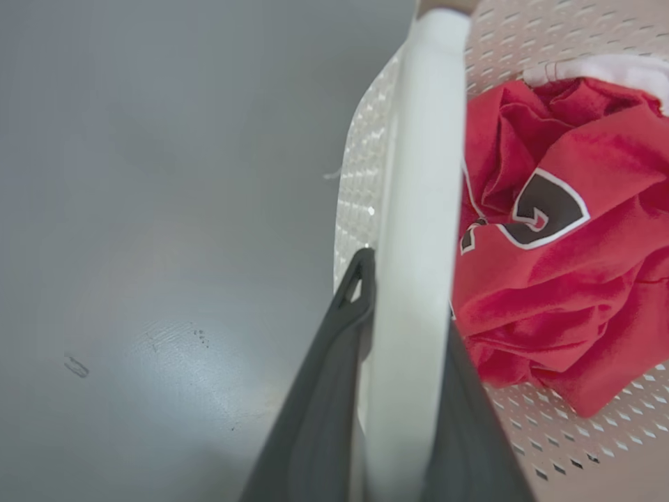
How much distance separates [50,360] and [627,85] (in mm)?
337

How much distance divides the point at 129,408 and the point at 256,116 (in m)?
0.186

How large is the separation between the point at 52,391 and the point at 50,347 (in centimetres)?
2.7

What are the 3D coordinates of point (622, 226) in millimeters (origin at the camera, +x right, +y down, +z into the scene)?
(117, -10, 124)

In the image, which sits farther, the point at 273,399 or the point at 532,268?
the point at 273,399

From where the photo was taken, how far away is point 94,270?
7.62 inches

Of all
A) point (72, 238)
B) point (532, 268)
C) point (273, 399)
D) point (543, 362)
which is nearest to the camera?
point (532, 268)

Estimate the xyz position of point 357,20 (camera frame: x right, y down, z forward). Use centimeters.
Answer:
(1.3, -13.2, 19.0)

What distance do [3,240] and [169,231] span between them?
7.6 cm

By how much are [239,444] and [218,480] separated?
0.030m

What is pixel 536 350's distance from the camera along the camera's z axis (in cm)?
15.1

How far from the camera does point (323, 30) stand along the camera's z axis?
18.8 cm

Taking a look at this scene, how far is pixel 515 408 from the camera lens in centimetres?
19.5

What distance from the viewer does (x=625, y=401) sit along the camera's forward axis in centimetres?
19.2

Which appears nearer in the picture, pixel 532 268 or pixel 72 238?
pixel 532 268

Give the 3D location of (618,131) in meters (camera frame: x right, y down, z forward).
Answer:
(0.110, -0.047, 0.117)

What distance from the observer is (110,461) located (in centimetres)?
22.1

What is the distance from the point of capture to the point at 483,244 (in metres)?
0.136

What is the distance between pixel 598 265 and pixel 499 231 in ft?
0.151

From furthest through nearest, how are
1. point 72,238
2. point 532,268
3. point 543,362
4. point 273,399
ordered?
point 273,399
point 72,238
point 543,362
point 532,268

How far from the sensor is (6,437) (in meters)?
0.204

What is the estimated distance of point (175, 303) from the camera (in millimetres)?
207
